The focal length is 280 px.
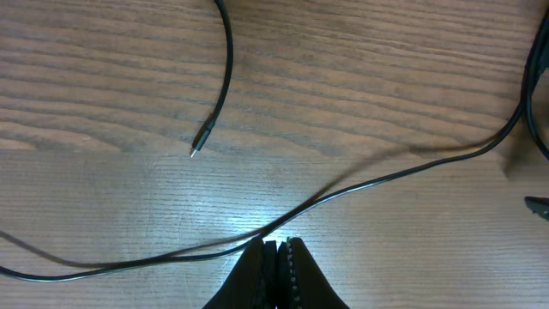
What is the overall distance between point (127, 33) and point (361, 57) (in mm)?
178

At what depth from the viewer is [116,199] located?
8.77 inches

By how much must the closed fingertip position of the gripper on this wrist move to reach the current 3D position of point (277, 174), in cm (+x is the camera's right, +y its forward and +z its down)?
(0.2, 14.0, -1.7)

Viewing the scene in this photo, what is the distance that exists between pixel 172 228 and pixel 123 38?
5.98 inches

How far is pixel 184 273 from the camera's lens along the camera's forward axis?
24.4 cm

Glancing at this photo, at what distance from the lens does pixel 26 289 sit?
0.752ft

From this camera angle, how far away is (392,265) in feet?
0.886

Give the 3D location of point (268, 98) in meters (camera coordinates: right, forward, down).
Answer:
(-0.007, 0.221, -0.045)

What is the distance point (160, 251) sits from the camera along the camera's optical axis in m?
0.237

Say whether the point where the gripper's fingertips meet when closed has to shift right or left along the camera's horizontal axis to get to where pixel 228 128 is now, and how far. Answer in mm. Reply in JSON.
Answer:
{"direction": "left", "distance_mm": 37}

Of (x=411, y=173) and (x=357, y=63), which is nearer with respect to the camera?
(x=357, y=63)

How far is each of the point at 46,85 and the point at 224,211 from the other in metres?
0.161

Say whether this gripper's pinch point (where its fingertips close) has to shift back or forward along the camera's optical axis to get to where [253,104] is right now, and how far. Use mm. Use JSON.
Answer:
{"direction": "forward", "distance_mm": 125}

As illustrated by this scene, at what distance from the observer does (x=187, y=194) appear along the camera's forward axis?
0.752ft

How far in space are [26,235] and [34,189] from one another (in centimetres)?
4.0

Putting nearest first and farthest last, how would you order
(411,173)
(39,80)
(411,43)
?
(39,80)
(411,43)
(411,173)

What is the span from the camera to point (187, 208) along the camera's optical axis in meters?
0.232

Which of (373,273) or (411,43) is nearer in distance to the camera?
(411,43)

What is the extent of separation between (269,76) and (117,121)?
0.121m

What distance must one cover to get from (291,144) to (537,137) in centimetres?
23.4

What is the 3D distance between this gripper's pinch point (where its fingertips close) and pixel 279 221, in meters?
0.152

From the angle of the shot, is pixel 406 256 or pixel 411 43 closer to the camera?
pixel 411 43

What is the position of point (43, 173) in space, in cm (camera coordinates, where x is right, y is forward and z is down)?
(-17.9, 21.2, 1.4)

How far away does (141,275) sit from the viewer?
9.43 inches

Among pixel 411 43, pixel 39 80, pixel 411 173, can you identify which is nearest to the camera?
pixel 39 80

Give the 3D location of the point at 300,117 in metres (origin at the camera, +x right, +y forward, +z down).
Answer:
(0.019, 0.228, -0.031)

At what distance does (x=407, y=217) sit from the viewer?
0.261m
